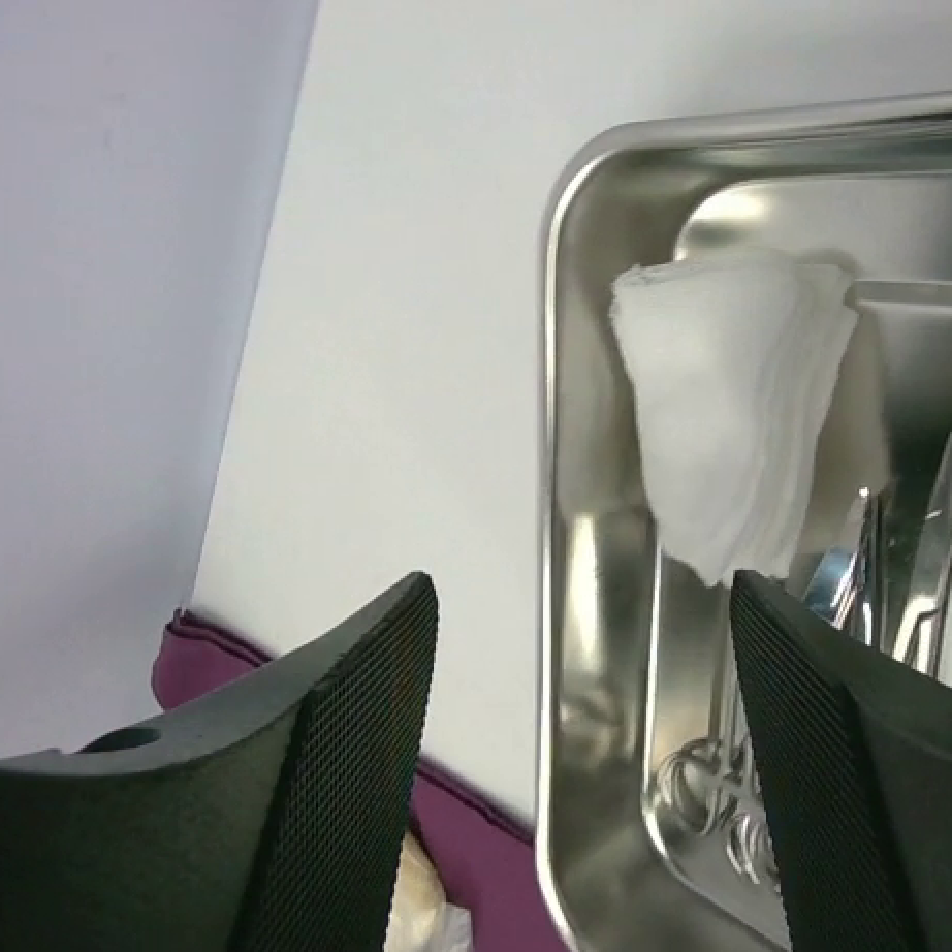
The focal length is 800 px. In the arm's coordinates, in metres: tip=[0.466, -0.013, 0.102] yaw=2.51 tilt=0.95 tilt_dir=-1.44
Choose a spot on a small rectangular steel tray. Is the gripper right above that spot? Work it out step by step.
Small rectangular steel tray: pixel (593, 620)
Where the gripper would land: (811, 517)
Offset right in the image ≈ -0.060 m
Offset up in the image ≈ -0.040 m
Image right, in the arm's axes = (cos(yaw), sin(yaw)) = (cos(2.51), sin(2.51)) = (-0.807, 0.590)
Image up, in the arm's axes = (-sin(yaw), cos(yaw)) = (-0.590, -0.807)
Move = offset right * image right + offset up * image up = -0.060 * (-0.807, 0.590) + (-0.040) * (-0.590, -0.807) = (0.072, -0.003) m
Goal = tip + move = (0.466, -0.013) + (0.072, -0.003) = (0.538, -0.016) m
Distance to move = sqrt(0.072^2 + (-0.003)^2) = 0.072 m
Lined up (within 0.02 m)? 0.072 >= 0.02, so no
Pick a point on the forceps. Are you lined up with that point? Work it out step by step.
Forceps: pixel (940, 533)
Where the gripper would land: (811, 517)
Offset right in the image ≈ 0.031 m
Offset up in the image ≈ 0.000 m
Image right, in the arm's axes = (cos(yaw), sin(yaw)) = (cos(2.51), sin(2.51)) = (-0.807, 0.590)
Image up, in the arm's axes = (-sin(yaw), cos(yaw)) = (-0.590, -0.807)
Move = offset right * image right + offset up * image up = 0.031 * (-0.807, 0.590) + 0.000 * (-0.590, -0.807) = (-0.025, 0.018) m
Goal = tip + move = (0.466, -0.013) + (-0.025, 0.018) = (0.441, 0.005) m
Distance to move = sqrt((-0.025)^2 + 0.018^2) = 0.031 m
Lined up (within 0.02 m)? 0.031 >= 0.02, so no
